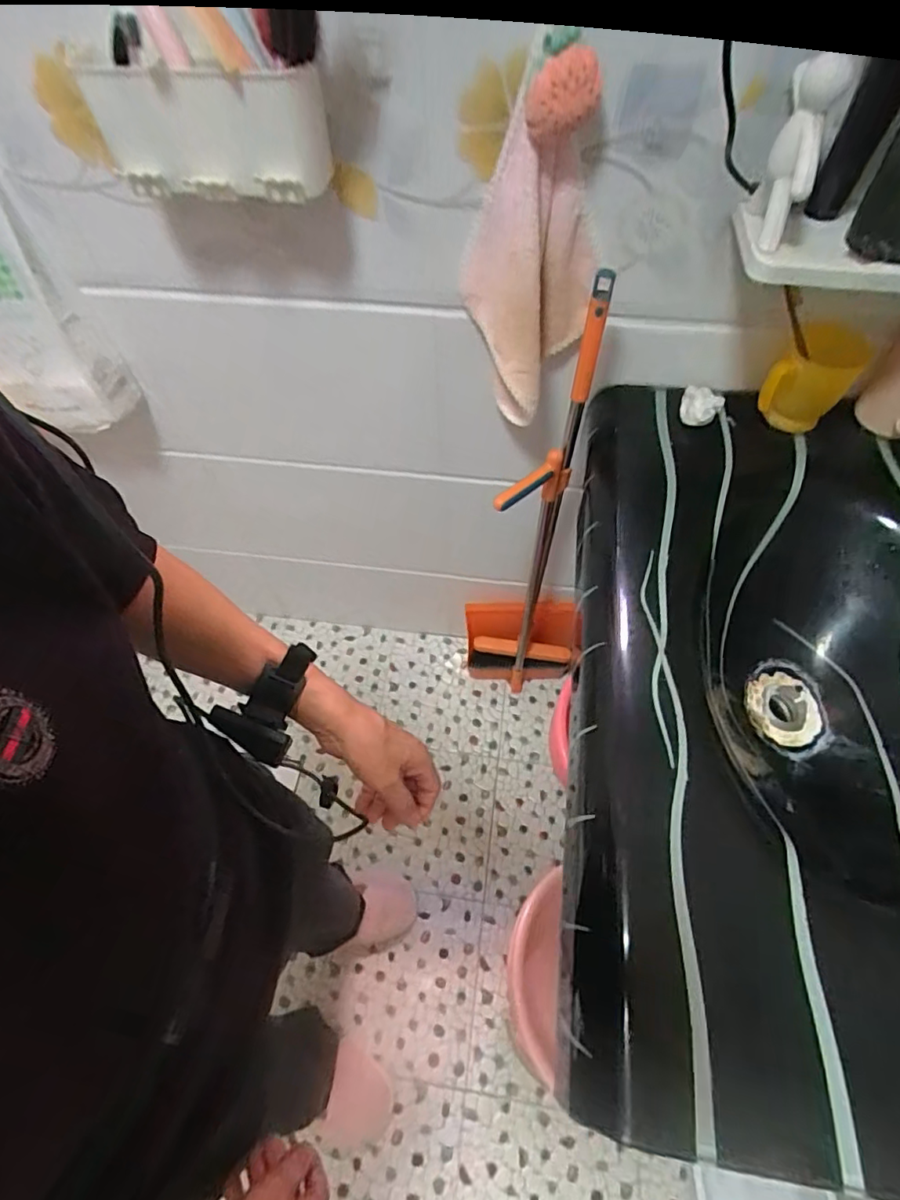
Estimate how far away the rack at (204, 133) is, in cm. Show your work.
Opposite edges: (97, 128), (328, 133)
True size: about 22.4 cm
Size in the image = sqrt((328 - 97)^2 + (133 - 128)^2) = 231 px
Focal length: about 560 px
Distance = focal length * true size / size in the image = 560 * 22.4 / 231 = 54.3 cm
